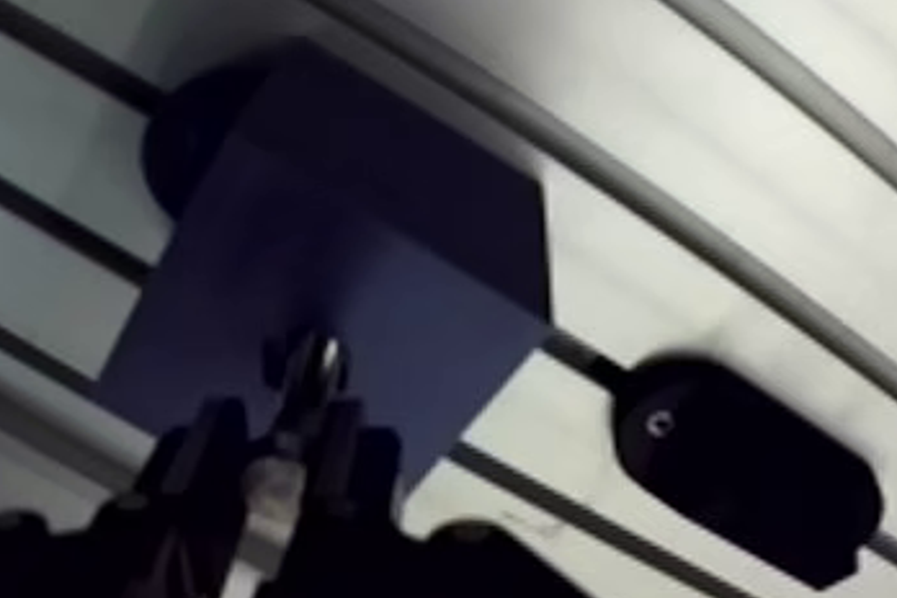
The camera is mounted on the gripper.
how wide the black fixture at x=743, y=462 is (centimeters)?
roughly 4.4 cm
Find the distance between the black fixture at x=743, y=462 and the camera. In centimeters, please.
roughly 28.6 cm
